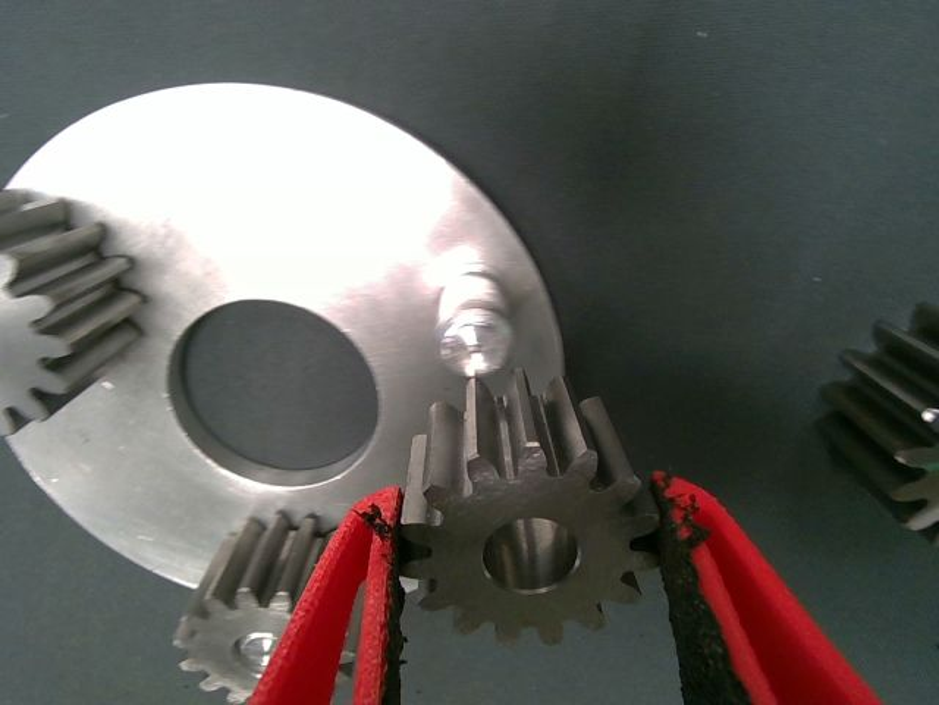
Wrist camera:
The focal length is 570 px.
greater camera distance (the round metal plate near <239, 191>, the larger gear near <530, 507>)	the round metal plate
